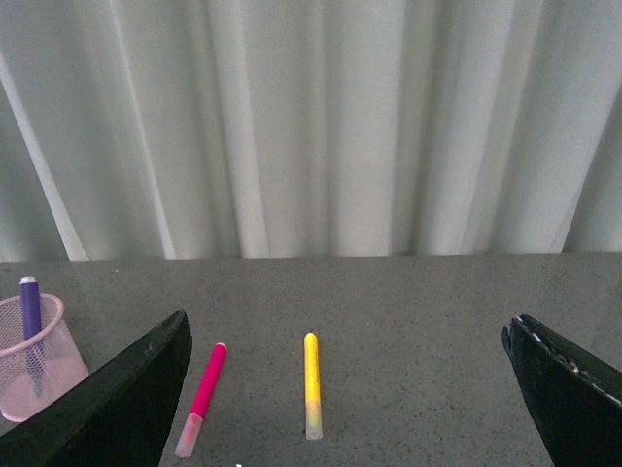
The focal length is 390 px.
Operator: Not the pixel distance, the real one: how far is the surface at (391, 320) from the surface at (563, 64), in cm? Roughly is fine.
Robot: 41
Operator: Length of the straight line joining the surface at (350, 139) and the surface at (172, 301), in cm? Roughly is fine.
Robot: 34
Operator: how far is it the surface at (309, 289) to the surface at (591, 168)
Answer in cm. Roughly is fine.
Robot: 47
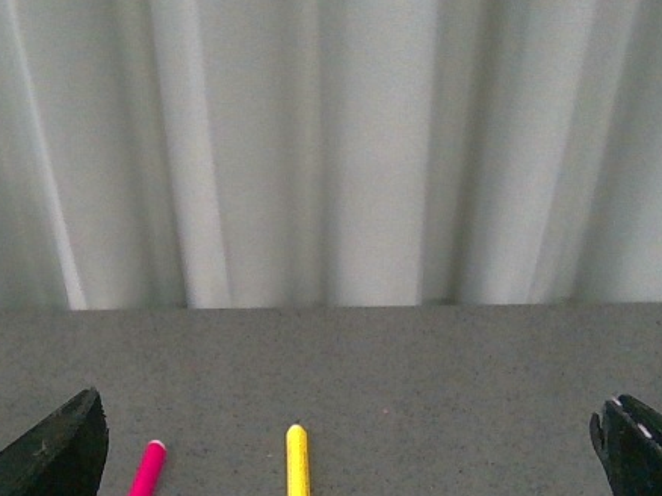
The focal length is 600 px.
Operator: Not the pixel distance, the real one: how far is the surface at (275, 268) from the surface at (260, 399), in cm? Roughly is fine.
Robot: 18
Operator: Length of the straight line joining the surface at (493, 62) and the surface at (180, 145), in cm? Roughly is fine.
Robot: 30
Operator: how far is it the surface at (655, 176) to the surface at (336, 325)
Answer in cm. Roughly is fine.
Robot: 34
